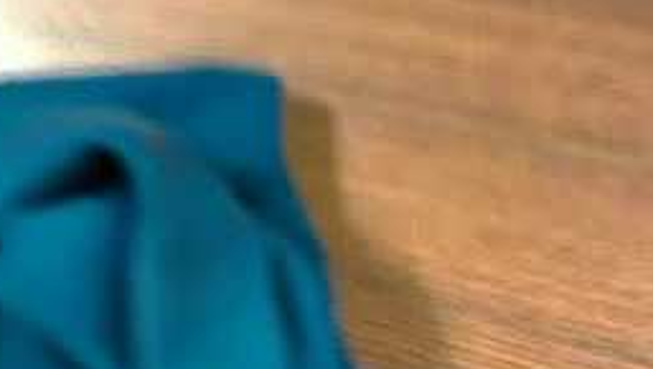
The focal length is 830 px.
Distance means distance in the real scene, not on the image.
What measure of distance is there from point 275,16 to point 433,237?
96mm

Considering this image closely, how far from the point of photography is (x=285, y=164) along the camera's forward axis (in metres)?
0.290

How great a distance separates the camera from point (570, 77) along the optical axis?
0.949 feet

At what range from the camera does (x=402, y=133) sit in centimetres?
29.0

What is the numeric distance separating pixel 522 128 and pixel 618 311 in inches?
2.52

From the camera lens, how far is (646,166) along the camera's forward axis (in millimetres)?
282

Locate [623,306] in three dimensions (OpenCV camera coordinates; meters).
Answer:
(0.089, 0.038, 0.274)

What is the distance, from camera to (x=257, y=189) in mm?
276

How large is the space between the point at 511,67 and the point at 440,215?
0.055m

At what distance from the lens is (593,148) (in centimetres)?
28.4

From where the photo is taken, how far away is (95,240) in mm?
254

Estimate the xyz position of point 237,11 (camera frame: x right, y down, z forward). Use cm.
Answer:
(-3.3, -6.3, 30.4)

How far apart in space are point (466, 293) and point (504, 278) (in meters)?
0.013

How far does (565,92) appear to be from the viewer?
0.947 ft

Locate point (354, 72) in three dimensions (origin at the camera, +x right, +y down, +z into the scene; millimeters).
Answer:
(8, -39, 296)

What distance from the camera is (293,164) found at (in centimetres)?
29.1

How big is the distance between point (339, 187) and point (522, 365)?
80 millimetres
